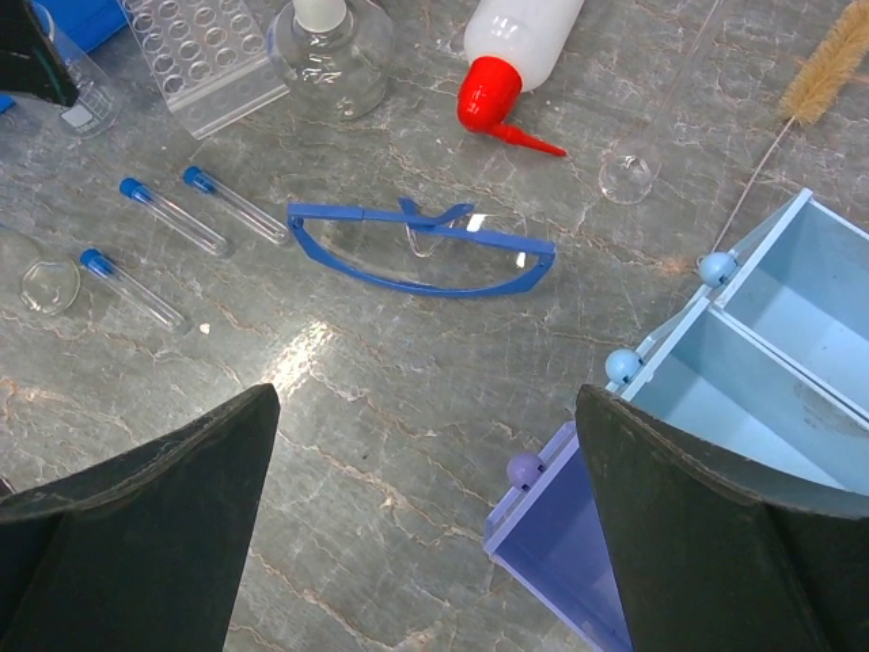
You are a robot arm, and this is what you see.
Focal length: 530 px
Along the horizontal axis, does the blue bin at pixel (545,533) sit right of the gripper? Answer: Yes
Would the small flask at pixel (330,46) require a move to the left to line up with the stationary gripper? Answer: No
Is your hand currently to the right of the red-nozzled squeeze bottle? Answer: No
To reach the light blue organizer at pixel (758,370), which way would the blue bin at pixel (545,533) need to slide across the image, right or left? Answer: Right
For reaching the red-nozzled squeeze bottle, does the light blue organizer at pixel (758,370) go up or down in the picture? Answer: Up
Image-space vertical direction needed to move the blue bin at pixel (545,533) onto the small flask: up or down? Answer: Up
